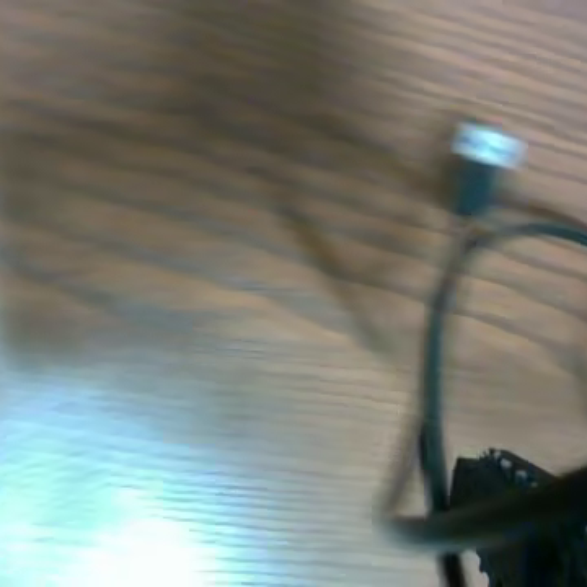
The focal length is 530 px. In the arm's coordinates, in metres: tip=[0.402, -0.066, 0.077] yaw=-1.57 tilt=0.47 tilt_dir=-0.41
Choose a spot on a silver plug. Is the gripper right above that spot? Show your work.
Silver plug: pixel (489, 155)
Going straight down, the gripper lands at: (166, 387)
Offset right in the image ≈ 0.118 m
Offset up in the image ≈ 0.084 m
Image right, in the arm's axes = (cos(yaw), sin(yaw)) = (cos(-1.57), sin(-1.57)) = (0.001, -1.000)
Image up, in the arm's axes = (-sin(yaw), cos(yaw)) = (1.000, 0.001)
Move = offset right · image right + offset up · image up = 0.118 · (0.001, -1.000) + 0.084 · (1.000, 0.001) = (0.084, -0.118) m
Goal = tip + move = (0.402, -0.066) + (0.084, -0.118) = (0.486, -0.184) m
Distance to move = √(0.084² + (-0.118)²) = 0.145 m
Lined up (within 0.02 m)? 0.145 ≥ 0.02, so no
